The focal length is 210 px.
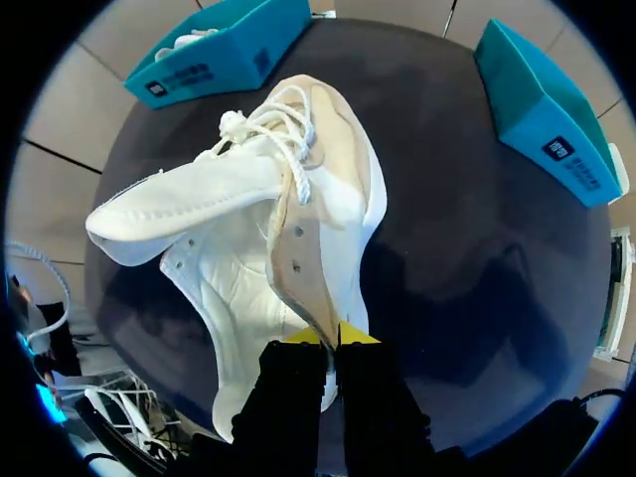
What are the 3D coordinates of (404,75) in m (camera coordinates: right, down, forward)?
(0.126, -0.292, 0.255)

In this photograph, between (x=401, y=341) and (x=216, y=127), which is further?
(x=216, y=127)

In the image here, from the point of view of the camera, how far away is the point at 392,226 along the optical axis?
0.236 meters

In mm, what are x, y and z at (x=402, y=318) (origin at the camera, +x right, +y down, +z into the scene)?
(83, 87, 225)

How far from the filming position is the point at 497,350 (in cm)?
20.6

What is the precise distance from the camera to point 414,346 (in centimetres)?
22.0

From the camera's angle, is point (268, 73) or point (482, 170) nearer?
point (482, 170)

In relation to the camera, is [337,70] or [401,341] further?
[337,70]

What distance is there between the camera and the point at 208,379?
23.7 cm

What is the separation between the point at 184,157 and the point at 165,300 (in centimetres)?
24.5

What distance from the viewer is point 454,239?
0.228 metres

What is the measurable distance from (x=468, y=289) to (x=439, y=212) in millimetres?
106

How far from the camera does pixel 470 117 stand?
0.239m

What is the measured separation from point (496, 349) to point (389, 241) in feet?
0.777

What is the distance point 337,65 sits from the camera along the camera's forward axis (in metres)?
0.266

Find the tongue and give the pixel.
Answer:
[190, 213]

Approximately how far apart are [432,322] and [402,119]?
10.82 inches

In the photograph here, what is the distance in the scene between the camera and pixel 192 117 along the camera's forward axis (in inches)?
11.17
